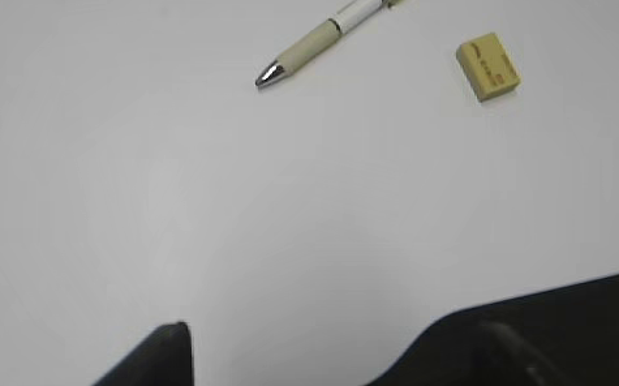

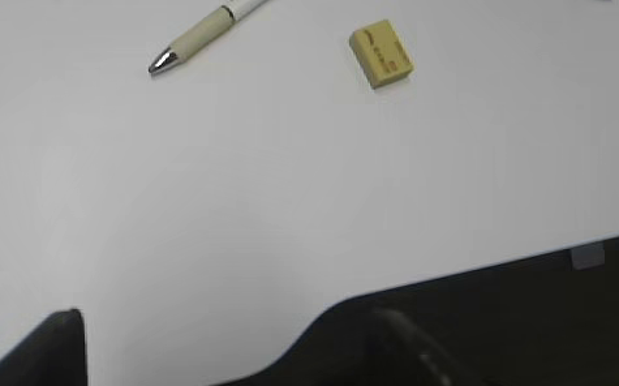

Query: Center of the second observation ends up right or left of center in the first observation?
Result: Right
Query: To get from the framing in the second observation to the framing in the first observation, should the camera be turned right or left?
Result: Left
